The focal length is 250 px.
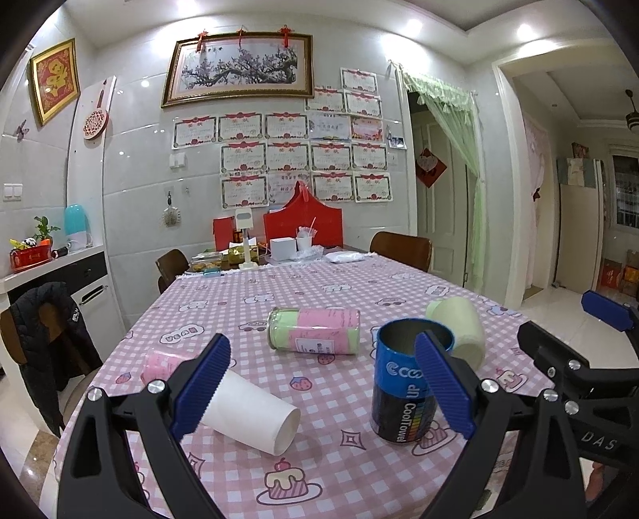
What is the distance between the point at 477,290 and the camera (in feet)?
6.76

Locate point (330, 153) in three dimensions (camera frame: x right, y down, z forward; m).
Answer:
(0.057, -0.703, 1.413)

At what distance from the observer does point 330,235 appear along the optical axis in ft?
4.29

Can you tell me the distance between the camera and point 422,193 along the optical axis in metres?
2.32

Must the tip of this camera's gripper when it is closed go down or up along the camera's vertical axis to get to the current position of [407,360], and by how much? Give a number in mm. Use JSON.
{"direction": "down", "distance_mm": 32}

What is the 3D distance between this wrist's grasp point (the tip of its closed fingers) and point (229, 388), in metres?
0.13

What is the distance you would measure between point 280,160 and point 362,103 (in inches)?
28.13

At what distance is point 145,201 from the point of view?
1140 millimetres

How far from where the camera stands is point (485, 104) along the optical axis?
153.4cm

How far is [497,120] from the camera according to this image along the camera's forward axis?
1.49m

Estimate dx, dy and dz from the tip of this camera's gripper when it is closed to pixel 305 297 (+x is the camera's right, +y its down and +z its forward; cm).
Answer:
(-3.9, 4.0, 47.1)

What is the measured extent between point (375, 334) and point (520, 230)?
2.06 metres

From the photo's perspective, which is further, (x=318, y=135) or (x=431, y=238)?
(x=431, y=238)

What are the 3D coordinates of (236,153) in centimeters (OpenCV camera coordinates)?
(-48.6, -65.4, 125.3)

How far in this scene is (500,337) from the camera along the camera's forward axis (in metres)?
0.33

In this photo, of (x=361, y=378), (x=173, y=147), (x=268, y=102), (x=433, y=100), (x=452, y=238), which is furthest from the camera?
(x=452, y=238)

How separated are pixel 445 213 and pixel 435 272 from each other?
24.91 inches

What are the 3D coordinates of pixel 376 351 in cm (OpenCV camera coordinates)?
(4.4, 6.7, 18.4)

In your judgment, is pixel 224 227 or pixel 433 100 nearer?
pixel 224 227

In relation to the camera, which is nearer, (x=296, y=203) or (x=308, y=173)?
(x=296, y=203)

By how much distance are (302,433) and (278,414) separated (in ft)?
0.19

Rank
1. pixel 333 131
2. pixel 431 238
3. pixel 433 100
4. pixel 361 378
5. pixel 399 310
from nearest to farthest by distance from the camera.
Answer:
pixel 361 378
pixel 399 310
pixel 333 131
pixel 433 100
pixel 431 238

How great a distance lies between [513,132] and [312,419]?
240.4cm

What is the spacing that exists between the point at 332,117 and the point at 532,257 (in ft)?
7.49

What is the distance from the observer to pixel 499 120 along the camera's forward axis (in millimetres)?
1466

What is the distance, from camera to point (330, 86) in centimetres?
130.4

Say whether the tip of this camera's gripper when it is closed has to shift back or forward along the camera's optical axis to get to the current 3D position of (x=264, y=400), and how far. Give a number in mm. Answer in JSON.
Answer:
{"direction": "forward", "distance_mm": 58}
